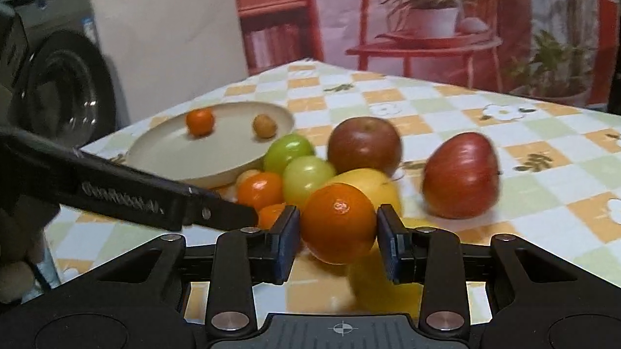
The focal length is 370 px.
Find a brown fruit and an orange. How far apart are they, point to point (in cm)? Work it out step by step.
Brown fruit: at (361, 142), depth ≈ 28.7 cm
Orange: at (337, 215), depth ≈ 13.1 cm
Difference across the image ≈ 2.8 cm
Depth difference = 28.7 − 13.1 = 15.6 cm
Total distance = √(difference across the image² + depth difference²) = √(2.8² + 15.6²) = 15.8 cm
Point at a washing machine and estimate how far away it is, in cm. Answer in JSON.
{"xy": [65, 85], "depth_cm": 104.3}
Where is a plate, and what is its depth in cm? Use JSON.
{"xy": [212, 160], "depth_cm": 37.9}
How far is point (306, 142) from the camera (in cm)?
32.0
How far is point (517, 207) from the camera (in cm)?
26.2
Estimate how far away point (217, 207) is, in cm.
18.7
